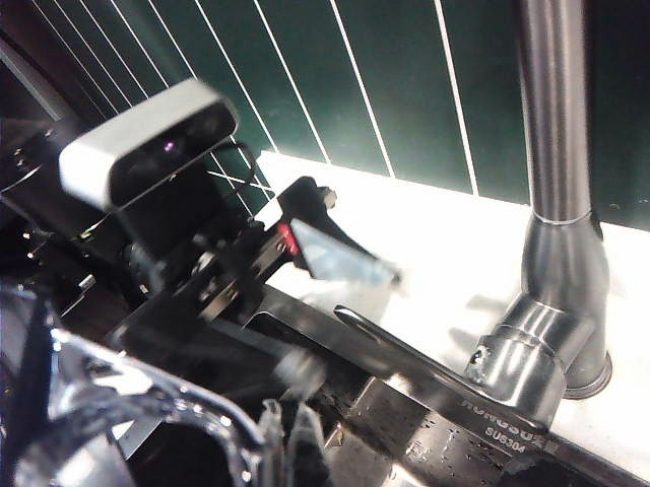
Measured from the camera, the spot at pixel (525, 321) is 23 cm away.
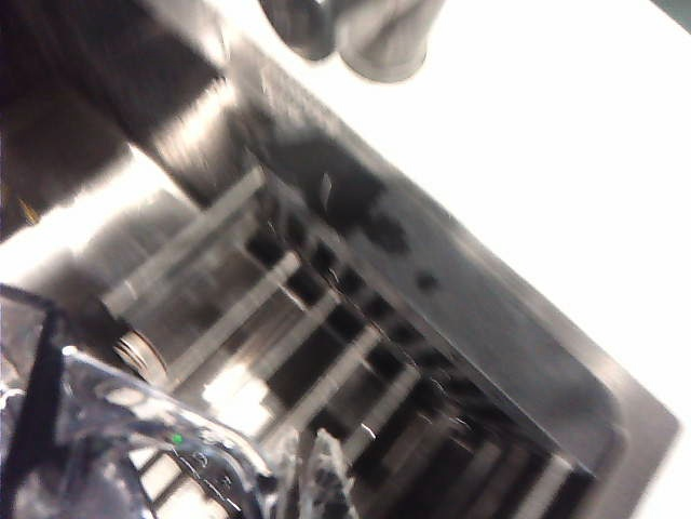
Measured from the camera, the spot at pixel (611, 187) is 26 cm away.
